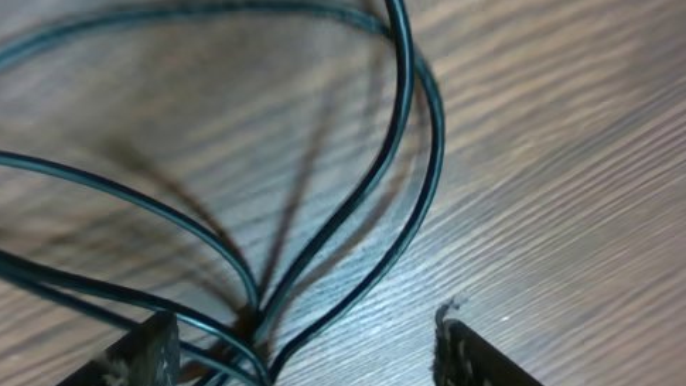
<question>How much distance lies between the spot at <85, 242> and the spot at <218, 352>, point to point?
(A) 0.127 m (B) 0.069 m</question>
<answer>(B) 0.069 m</answer>
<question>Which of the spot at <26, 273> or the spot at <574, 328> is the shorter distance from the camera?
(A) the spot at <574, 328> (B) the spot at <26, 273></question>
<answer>(B) the spot at <26, 273></answer>
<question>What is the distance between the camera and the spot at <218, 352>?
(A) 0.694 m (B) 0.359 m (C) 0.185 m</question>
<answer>(C) 0.185 m</answer>
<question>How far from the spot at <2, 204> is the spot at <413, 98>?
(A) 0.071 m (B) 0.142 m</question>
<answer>(B) 0.142 m</answer>
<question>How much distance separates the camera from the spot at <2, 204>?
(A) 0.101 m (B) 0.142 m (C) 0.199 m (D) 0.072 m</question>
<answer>(B) 0.142 m</answer>
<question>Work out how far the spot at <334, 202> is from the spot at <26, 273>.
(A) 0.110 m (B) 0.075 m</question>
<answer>(A) 0.110 m</answer>
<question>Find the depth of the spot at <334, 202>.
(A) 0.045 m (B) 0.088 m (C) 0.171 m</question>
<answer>(C) 0.171 m</answer>
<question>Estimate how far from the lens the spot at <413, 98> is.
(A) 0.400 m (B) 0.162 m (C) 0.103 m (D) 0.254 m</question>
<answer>(B) 0.162 m</answer>
